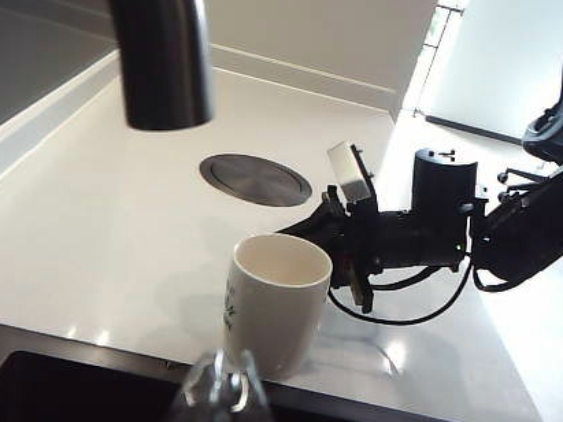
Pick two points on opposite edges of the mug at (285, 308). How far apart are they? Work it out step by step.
Actual size ≈ 8.3 cm
Opposite edges: (224, 290), (319, 318)
Size in the image = sqrt((319 - 224)^2 + (318 - 290)^2) = 99 px
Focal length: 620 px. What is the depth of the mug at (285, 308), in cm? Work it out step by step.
Distance from the camera = focal length * actual size / size in the image = 620 * 8.3 / 99 = 52.0 cm
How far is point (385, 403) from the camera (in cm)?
53.4
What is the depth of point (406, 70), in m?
1.43
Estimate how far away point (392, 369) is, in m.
0.58
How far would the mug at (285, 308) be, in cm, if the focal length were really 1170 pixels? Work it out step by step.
Distance from the camera = focal length * actual size / size in the image = 1170 * 8.3 / 99 = 98.1 cm
